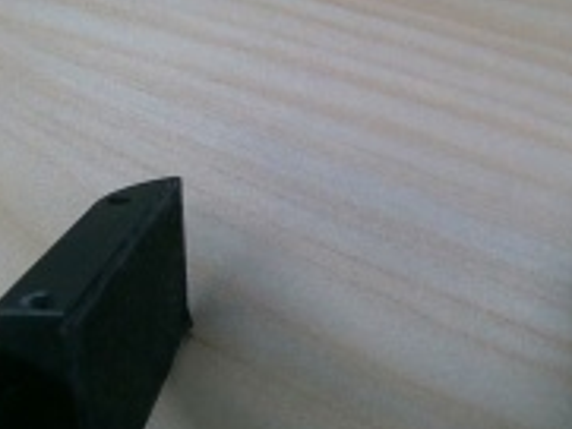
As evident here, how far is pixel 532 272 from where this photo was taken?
4.19 inches

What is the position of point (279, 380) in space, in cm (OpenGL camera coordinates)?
(-0.1, -2.4, -10.2)

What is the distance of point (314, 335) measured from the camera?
4.13 inches

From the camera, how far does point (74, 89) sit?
12.9 centimetres

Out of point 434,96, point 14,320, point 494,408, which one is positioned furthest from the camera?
point 434,96

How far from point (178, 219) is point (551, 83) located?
0.246 feet

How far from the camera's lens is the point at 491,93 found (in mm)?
123

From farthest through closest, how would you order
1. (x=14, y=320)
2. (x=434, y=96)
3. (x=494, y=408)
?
(x=434, y=96) > (x=494, y=408) > (x=14, y=320)

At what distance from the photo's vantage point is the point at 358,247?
111mm

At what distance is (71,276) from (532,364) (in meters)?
0.067

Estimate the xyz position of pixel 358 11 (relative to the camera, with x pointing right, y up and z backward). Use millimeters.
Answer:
(14, 40, -133)

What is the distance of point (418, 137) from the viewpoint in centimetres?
11.9

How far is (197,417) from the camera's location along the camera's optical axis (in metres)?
0.101

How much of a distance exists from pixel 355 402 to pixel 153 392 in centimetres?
3.1

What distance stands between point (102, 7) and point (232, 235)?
5.8cm

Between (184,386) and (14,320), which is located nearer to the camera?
(14,320)

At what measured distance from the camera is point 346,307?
106mm

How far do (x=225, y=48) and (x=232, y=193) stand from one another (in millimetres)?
32

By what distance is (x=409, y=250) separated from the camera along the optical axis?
0.360 ft

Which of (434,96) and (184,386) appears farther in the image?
(434,96)

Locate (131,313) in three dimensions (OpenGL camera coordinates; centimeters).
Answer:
(-1.6, -1.0, -7.5)

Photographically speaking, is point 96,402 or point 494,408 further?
point 494,408

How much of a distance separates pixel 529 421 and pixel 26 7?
0.392 ft
